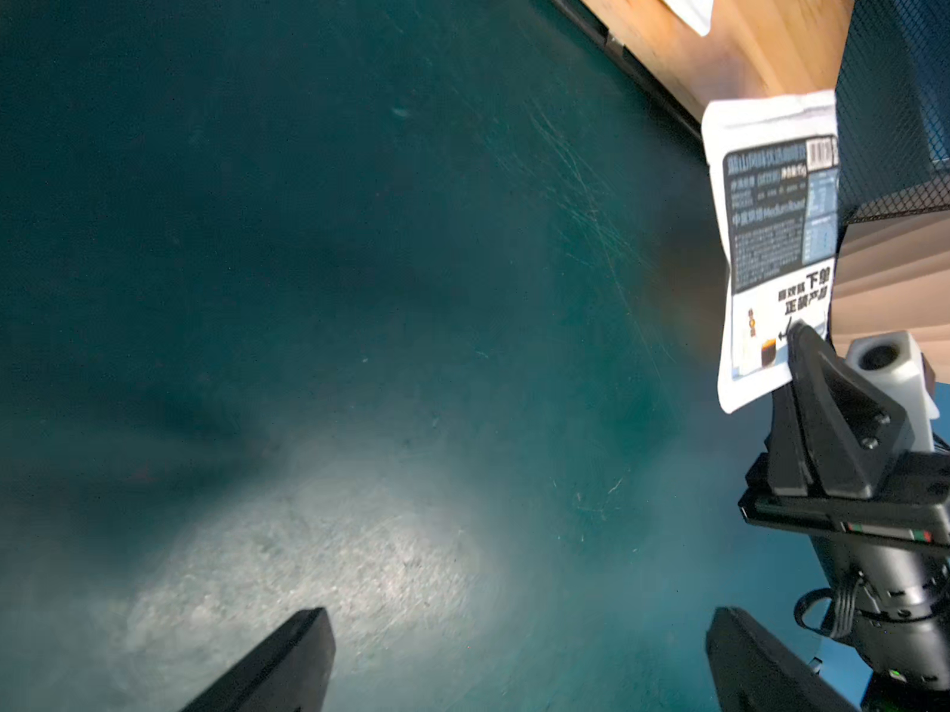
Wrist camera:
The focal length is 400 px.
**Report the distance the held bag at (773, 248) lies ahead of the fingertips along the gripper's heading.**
0.122 m

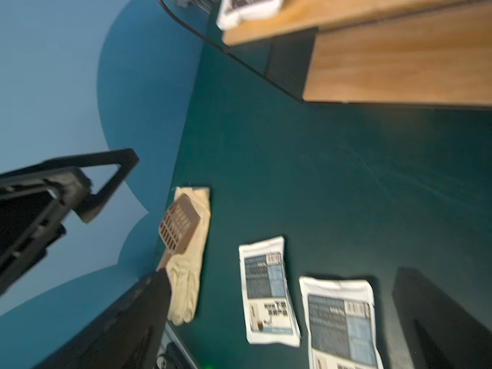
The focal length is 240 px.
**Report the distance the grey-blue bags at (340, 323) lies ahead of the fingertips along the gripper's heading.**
0.104 m

